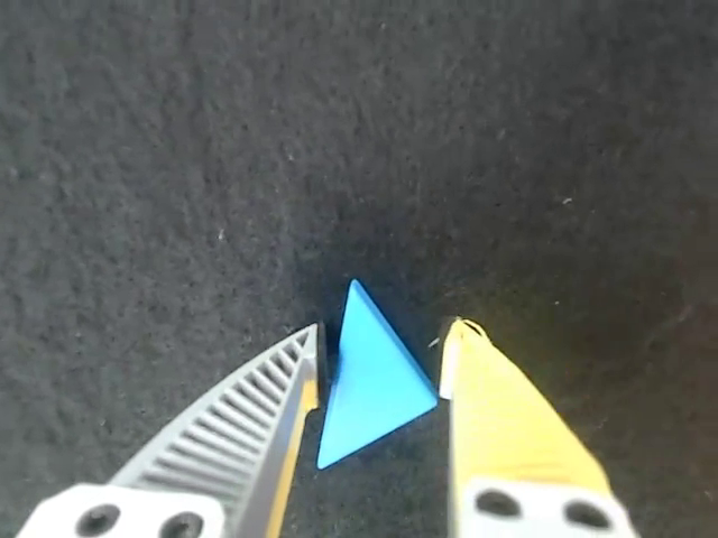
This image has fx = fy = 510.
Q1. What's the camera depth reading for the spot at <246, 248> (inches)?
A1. 4.6 in

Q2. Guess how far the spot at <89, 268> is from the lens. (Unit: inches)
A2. 4.8 in

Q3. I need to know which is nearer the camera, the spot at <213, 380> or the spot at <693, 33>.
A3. The spot at <693, 33>

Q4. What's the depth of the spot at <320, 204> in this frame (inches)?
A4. 4.5 in

